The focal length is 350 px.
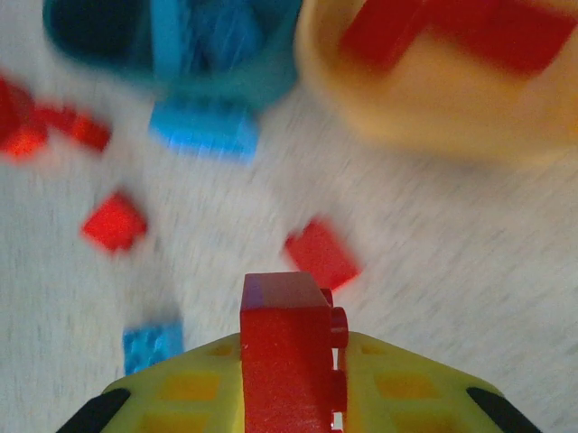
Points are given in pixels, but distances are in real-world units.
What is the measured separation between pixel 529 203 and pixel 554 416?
111 millimetres

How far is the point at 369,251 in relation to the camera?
21.2 centimetres

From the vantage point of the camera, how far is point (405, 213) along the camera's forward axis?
0.211 metres

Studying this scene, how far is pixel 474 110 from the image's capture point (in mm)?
206

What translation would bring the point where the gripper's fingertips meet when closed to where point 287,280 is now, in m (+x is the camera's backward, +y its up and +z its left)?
(-0.003, 0.018, 0.002)

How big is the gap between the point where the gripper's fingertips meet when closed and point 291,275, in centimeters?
2.1

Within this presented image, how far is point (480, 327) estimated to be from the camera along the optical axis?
0.632 ft

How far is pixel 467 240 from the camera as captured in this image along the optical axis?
0.658 ft

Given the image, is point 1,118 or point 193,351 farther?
point 1,118

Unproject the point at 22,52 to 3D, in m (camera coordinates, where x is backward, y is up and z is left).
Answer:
(-0.304, 0.146, 0.233)

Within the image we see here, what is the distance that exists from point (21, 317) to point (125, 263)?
9.7 centimetres

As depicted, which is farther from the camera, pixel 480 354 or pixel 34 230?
pixel 34 230

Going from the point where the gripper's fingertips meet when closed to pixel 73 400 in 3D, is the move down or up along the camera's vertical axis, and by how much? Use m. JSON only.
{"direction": "down", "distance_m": 0.092}

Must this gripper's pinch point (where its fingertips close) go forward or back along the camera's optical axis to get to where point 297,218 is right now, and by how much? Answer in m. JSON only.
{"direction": "forward", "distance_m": 0.133}

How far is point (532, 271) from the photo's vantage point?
0.625ft

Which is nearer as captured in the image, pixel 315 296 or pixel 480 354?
pixel 315 296

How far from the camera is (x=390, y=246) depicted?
21.0 centimetres

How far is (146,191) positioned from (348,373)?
0.735ft

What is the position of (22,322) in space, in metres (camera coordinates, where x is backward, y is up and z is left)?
(-0.264, -0.077, 0.202)

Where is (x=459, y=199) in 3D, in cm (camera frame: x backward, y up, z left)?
(-20.5, 1.2, -9.8)

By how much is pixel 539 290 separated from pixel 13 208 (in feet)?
1.220

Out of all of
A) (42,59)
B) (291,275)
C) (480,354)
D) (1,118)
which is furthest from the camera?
(42,59)

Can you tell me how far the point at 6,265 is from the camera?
275mm

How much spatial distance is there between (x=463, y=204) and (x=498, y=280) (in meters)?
0.046

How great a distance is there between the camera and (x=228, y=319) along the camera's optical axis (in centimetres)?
22.7

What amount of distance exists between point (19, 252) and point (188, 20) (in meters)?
0.218

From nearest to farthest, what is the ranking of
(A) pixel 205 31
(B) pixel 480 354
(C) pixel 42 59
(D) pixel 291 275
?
(D) pixel 291 275 → (B) pixel 480 354 → (A) pixel 205 31 → (C) pixel 42 59
